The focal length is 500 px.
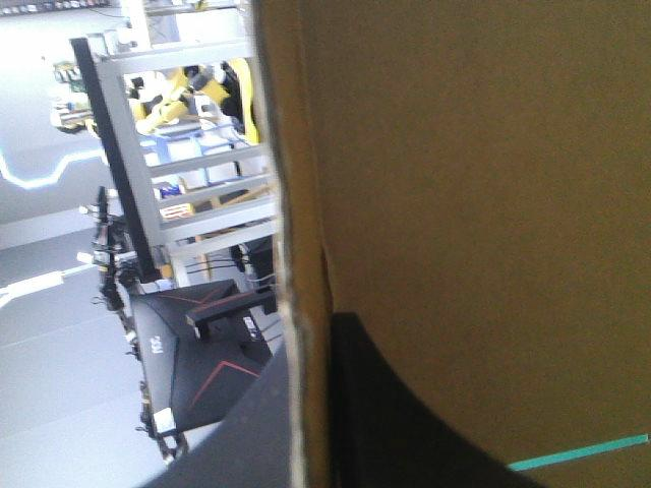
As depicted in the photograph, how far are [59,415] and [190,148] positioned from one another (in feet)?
6.772

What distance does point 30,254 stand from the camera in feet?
15.240

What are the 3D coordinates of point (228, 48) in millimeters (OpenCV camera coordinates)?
(-336, -618, 1827)

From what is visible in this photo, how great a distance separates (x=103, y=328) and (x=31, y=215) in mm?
1565

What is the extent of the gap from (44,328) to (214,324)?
9.600ft

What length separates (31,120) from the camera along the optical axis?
448.9cm

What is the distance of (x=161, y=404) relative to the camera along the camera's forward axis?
153.3 centimetres

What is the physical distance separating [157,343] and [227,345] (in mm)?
259

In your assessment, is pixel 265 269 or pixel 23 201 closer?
pixel 265 269

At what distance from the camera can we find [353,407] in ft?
0.256

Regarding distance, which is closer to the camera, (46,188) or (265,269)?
(265,269)

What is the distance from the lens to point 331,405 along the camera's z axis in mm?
97

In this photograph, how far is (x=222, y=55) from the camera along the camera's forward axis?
1.824m

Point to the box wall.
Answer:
(468, 202)

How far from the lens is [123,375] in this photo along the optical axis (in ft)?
11.618

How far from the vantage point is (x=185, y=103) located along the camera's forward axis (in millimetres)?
3534

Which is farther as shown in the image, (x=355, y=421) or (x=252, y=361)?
(x=252, y=361)

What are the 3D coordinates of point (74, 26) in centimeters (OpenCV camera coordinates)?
(-219.7, -171.7, 453.4)
